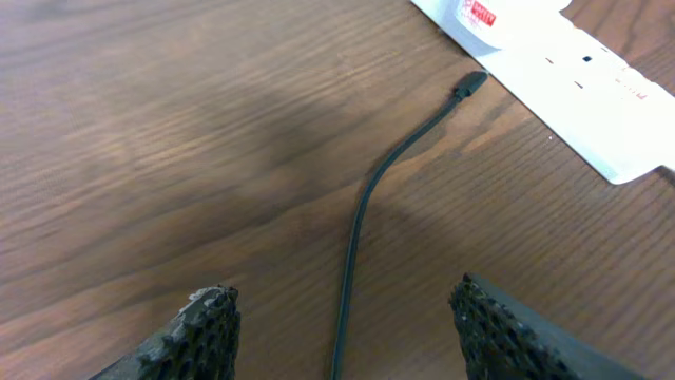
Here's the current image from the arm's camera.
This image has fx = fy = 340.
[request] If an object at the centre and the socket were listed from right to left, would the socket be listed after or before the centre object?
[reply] before
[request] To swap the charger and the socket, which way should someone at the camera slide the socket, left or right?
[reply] left
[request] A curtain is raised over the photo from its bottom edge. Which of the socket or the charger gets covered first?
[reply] the charger
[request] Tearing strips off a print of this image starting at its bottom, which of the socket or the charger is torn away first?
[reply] the charger
